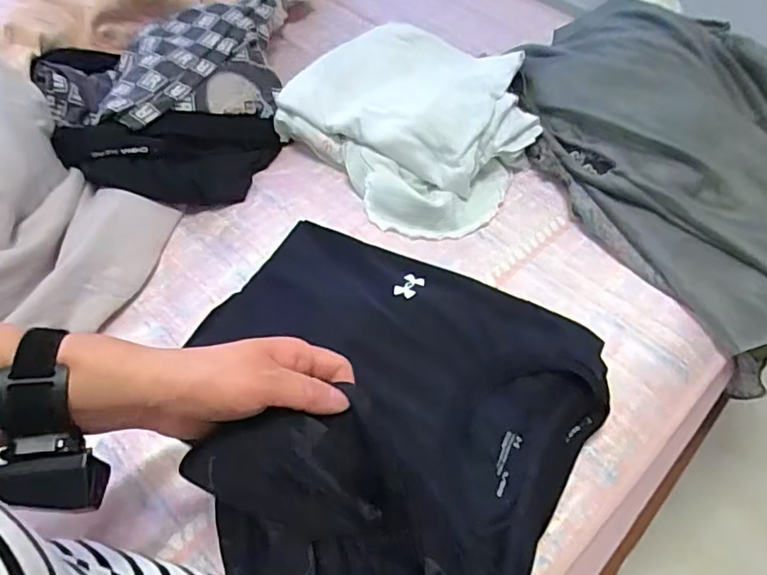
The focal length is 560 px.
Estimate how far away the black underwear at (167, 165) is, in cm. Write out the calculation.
Edges: (53, 147), (283, 147)
Physical size ~ 27.5 cm
Size in the image = 283 - 53 = 230 px
Distance from the camera = focal length * physical size / size in the image = 560 * 27.5 / 230 = 67.0 cm
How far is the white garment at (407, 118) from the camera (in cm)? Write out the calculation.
Edges: (276, 130), (542, 130)
Physical size ~ 34.4 cm
Size in the image = 542 - 276 = 266 px
Distance from the camera = focal length * physical size / size in the image = 560 * 34.4 / 266 = 72.4 cm
